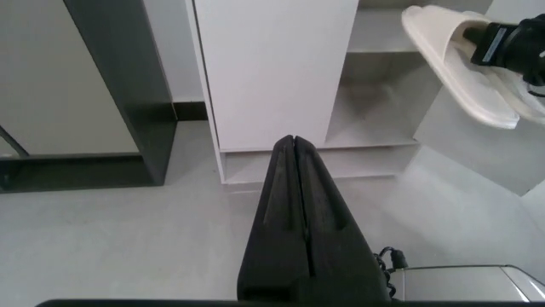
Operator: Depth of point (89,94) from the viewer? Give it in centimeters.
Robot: 48.2 cm.
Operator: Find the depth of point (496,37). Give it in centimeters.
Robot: 36.5 cm.
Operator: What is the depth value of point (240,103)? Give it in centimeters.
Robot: 51.8 cm.
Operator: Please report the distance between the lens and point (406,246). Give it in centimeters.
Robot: 63.0 cm.
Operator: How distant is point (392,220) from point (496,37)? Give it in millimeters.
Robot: 433 mm.
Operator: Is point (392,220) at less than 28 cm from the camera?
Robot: No.
